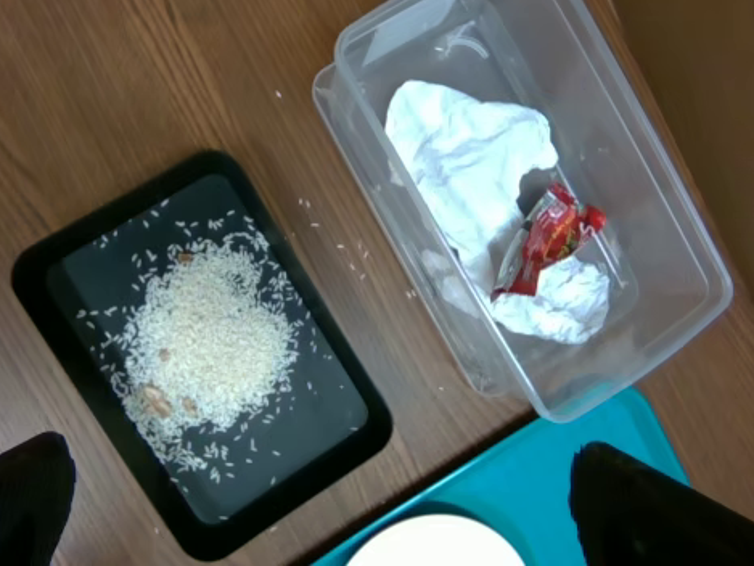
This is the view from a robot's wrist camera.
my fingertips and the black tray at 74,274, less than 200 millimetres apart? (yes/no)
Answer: no
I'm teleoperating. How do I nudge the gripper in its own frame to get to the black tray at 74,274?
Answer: 198 millimetres left, then 104 millimetres down, then 297 millimetres forward
